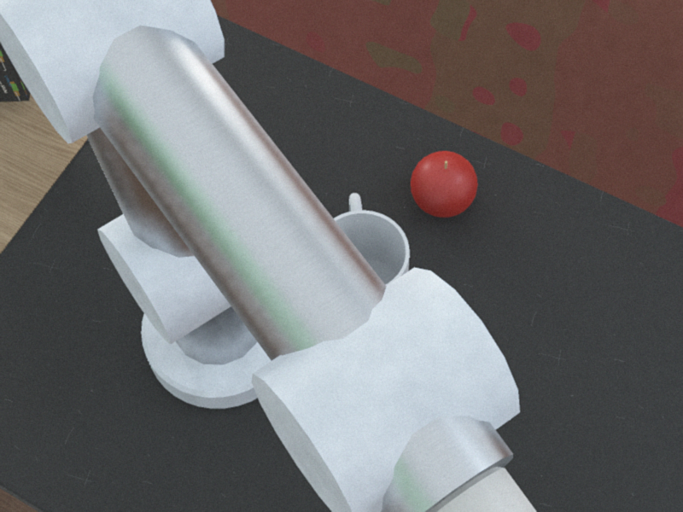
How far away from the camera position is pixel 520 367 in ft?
3.463

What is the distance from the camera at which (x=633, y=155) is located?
5.250ft

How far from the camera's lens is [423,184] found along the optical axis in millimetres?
1092

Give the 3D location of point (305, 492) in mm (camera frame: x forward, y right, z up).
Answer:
(1006, -31, -206)

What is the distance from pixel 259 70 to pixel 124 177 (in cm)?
44.5

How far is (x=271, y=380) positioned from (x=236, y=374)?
1.297 ft

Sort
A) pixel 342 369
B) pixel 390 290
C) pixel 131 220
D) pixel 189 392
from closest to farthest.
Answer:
pixel 342 369 → pixel 390 290 → pixel 131 220 → pixel 189 392

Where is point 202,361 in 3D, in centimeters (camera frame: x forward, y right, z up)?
(102.1, -12.2, -9.3)

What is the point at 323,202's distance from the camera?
1.143 meters

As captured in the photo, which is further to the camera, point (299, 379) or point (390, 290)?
point (390, 290)

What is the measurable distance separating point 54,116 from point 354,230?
1.241ft

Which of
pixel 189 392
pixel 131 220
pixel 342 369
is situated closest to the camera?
pixel 342 369

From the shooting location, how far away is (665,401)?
3.401 feet

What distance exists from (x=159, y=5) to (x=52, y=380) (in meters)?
0.468

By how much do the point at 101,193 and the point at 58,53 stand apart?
47.3 centimetres

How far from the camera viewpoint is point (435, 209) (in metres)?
1.097

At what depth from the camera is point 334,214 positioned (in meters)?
1.136

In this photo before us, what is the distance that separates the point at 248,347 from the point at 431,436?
0.426 m

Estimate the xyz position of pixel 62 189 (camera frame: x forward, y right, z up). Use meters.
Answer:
(1.157, -0.278, 0.066)

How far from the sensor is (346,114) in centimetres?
119.1

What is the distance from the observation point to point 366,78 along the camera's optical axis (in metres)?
1.797

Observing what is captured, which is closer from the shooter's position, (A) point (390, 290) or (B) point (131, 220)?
(A) point (390, 290)

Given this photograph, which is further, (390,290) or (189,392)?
(189,392)
